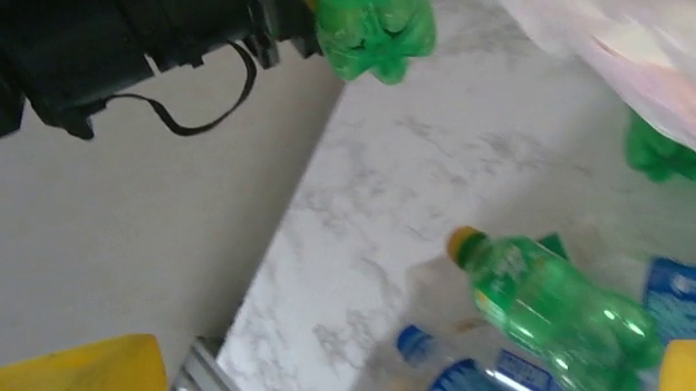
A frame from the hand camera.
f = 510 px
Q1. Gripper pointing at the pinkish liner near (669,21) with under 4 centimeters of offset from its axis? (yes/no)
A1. No.

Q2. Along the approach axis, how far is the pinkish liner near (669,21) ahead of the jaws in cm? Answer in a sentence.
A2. To be level with the pinkish liner near (669,21), the gripper must still advance 2.1 centimeters.

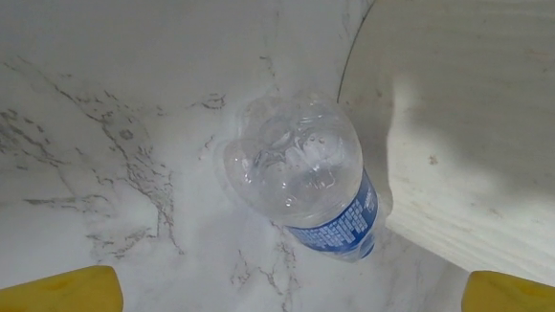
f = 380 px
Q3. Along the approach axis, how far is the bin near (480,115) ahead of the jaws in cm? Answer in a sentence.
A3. To be level with the bin, the gripper must still advance 11.3 centimeters.

